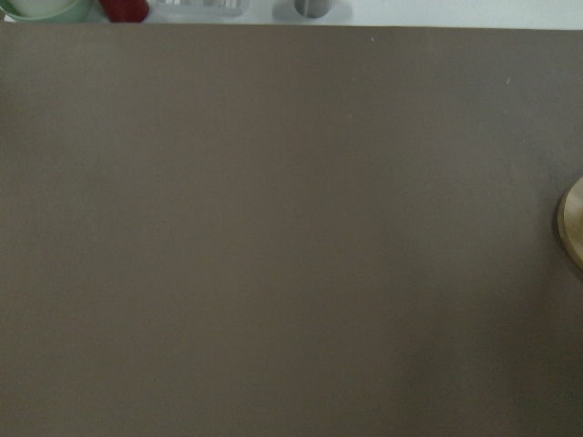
What's the camera depth reading for the spot at pixel <312, 107>?
The depth of the spot at pixel <312, 107> is 19.0 inches.
What's the camera depth reading for the spot at pixel <341, 279>?
The depth of the spot at pixel <341, 279> is 16.2 inches.
What's the camera depth reading for the spot at pixel <177, 47>?
The depth of the spot at pixel <177, 47> is 20.2 inches.
What's the camera depth reading for the spot at pixel <425, 107>?
The depth of the spot at pixel <425, 107> is 19.0 inches.
What's the camera depth reading for the spot at pixel <510, 198>?
The depth of the spot at pixel <510, 198> is 17.4 inches.
